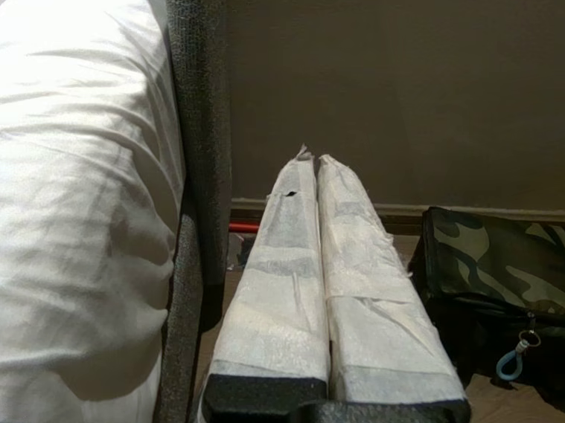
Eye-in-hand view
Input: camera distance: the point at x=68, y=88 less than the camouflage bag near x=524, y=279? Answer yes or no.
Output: yes
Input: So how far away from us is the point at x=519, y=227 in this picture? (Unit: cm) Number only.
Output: 84.0
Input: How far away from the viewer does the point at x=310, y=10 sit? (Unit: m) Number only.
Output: 0.739
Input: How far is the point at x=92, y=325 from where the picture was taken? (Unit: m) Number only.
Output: 0.289
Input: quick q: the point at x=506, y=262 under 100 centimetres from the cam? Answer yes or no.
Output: yes
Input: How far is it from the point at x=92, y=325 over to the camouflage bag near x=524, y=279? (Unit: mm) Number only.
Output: 695
